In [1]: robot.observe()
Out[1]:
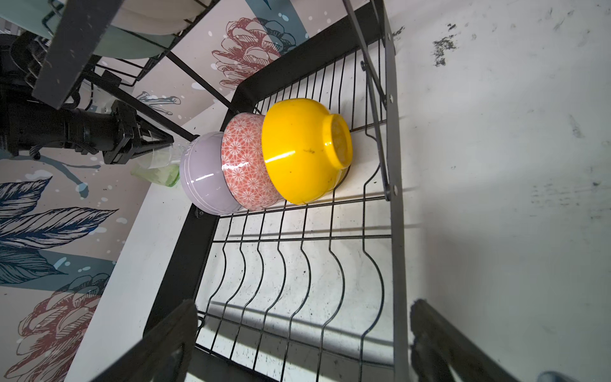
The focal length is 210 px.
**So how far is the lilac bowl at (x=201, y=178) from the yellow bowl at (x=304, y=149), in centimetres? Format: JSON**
{"value_cm": 14.7}

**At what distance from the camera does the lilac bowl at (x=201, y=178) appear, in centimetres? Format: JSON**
{"value_cm": 26.4}

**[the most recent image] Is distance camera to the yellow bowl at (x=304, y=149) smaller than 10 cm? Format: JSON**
{"value": false}

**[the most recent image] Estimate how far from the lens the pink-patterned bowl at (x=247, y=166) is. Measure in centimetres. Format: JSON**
{"value_cm": 22.5}

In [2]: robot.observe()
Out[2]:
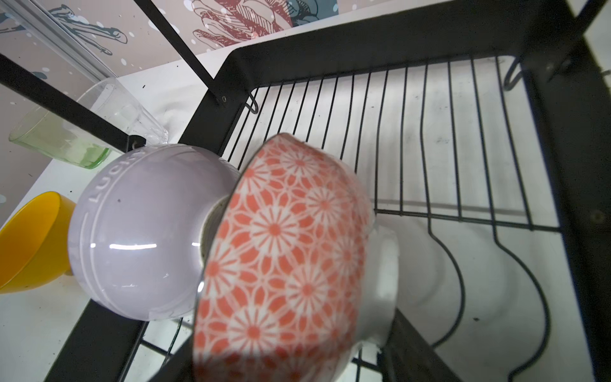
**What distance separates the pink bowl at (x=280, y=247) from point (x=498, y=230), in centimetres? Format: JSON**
{"value_cm": 15.9}

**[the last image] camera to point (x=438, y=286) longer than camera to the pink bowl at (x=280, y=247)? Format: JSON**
{"value": true}

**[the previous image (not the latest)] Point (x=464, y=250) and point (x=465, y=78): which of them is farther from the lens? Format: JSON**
{"value": "point (x=465, y=78)"}

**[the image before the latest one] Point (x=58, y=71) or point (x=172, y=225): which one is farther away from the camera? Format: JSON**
{"value": "point (x=172, y=225)"}

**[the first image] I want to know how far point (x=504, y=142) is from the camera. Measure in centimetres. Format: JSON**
{"value_cm": 19.1}

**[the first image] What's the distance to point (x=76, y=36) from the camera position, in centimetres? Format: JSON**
{"value_cm": 13.4}

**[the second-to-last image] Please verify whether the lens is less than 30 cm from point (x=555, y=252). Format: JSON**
{"value": true}

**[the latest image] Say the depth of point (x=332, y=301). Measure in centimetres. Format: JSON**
{"value_cm": 6.2}

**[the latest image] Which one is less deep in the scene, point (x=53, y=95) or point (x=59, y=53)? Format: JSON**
{"value": "point (x=53, y=95)"}

